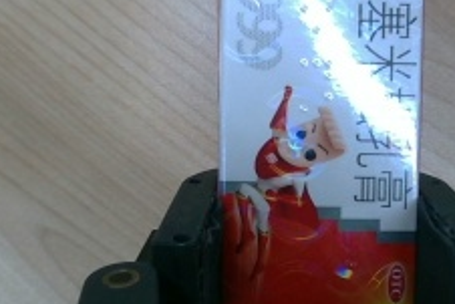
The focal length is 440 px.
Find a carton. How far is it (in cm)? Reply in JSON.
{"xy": [321, 29], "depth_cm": 8.7}
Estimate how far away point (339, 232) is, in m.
0.09
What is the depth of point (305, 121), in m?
0.09
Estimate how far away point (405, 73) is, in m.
0.09
